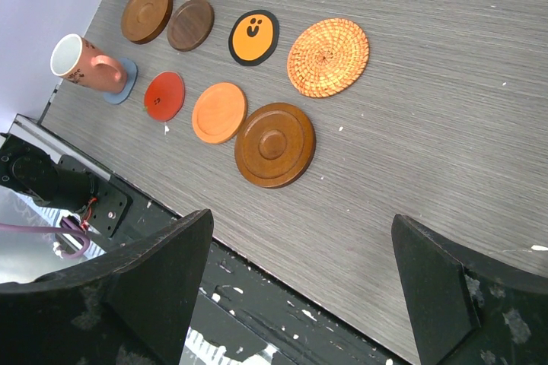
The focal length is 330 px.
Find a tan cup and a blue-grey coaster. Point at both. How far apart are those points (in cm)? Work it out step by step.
Tan cup: pixel (81, 64), depth ≈ 47.5 cm
Blue-grey coaster: pixel (114, 99), depth ≈ 55.8 cm
Difference in the image plane ≈ 3.0 cm
Depth difference = 55.8 - 47.5 = 8.3 cm
Total distance = √(difference in the image plane² + depth difference²) = √(3.0² + 8.3²) = 8.8 cm
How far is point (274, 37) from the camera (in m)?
0.451
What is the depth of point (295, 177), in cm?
39.1
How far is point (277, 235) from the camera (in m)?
0.394
